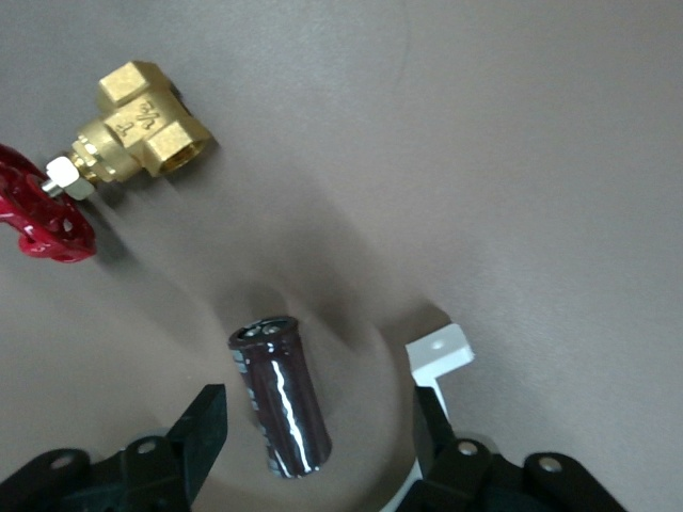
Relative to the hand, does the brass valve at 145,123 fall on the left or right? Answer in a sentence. Measured against the claw, the brass valve at 145,123 lies left.
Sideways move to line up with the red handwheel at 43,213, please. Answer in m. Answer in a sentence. The off-center distance of the red handwheel at 43,213 from the gripper centerline is 0.092 meters to the left.
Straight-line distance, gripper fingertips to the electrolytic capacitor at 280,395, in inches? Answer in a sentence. The gap from the gripper tips to the electrolytic capacitor at 280,395 is around 0.7 inches.
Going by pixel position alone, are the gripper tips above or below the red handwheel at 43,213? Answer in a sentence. In the photo, the gripper tips are below the red handwheel at 43,213.
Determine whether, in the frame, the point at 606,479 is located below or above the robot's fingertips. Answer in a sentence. The point at 606,479 appears below the robot's fingertips in the frame.
